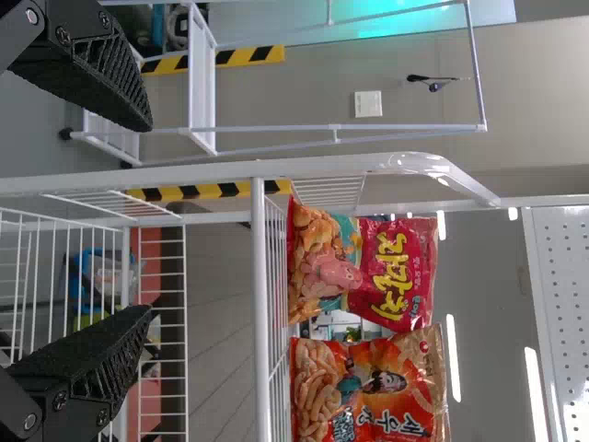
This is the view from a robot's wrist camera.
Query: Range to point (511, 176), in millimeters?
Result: Around 1554 millimeters.
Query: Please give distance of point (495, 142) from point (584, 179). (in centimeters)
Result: Around 47.6 centimeters.
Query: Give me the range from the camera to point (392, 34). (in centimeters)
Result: Around 166.3 centimeters.
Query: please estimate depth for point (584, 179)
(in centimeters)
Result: Around 159.9 centimeters.
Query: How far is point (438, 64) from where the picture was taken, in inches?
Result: Around 62.9 inches.
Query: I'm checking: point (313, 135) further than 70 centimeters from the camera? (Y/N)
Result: Y.
